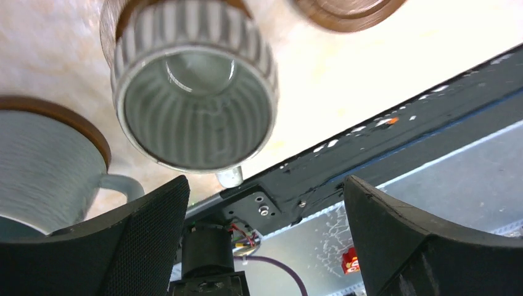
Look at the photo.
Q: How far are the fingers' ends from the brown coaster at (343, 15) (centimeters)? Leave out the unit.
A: 14
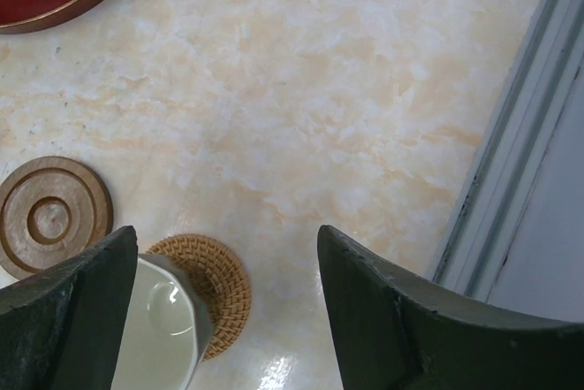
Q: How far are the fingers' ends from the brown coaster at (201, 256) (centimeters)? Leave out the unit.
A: 17
